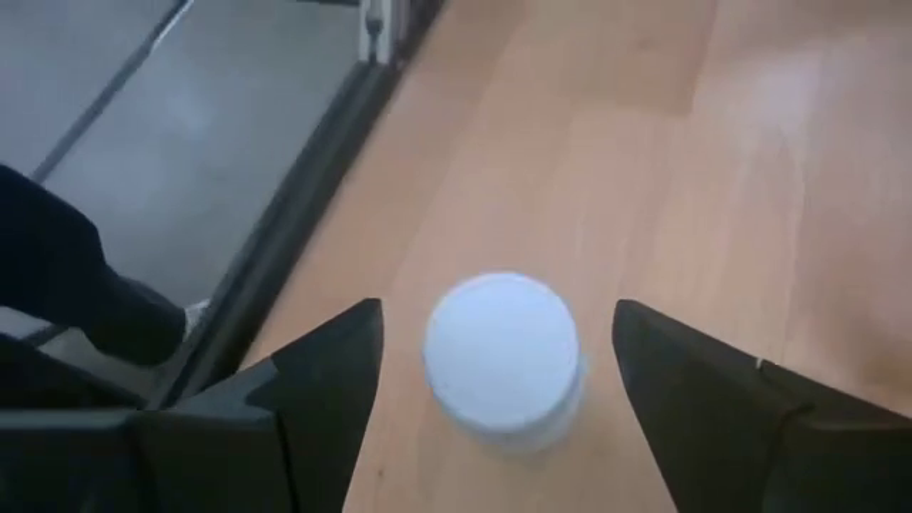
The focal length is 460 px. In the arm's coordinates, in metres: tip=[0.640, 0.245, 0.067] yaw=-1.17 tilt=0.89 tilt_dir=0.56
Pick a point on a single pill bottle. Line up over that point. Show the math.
Single pill bottle: pixel (502, 354)
Spot straight below the gripper: (498, 331)
Gap right in the image ~ 0.002 m
Gap up in the image ~ -0.011 m
Image right, in the arm's axes = (cos(yaw), sin(yaw)) = (cos(-1.17), sin(-1.17)) = (0.390, -0.921)
Image up, in the arm's axes = (-sin(yaw), cos(yaw)) = (0.921, 0.390)
Move = gap right * image right + gap up * image up = 0.002 * (0.390, -0.921) + (-0.011) * (0.921, 0.390) = (-0.009, -0.006) m
Goal = tip + move = (0.640, 0.245) + (-0.009, -0.006) = (0.631, 0.239) m
Distance to move = sqrt((-0.009)**2 + (-0.006)**2) = 0.011 m
Lined up already (within 0.02 m)? 0.011 < 0.02, so yes
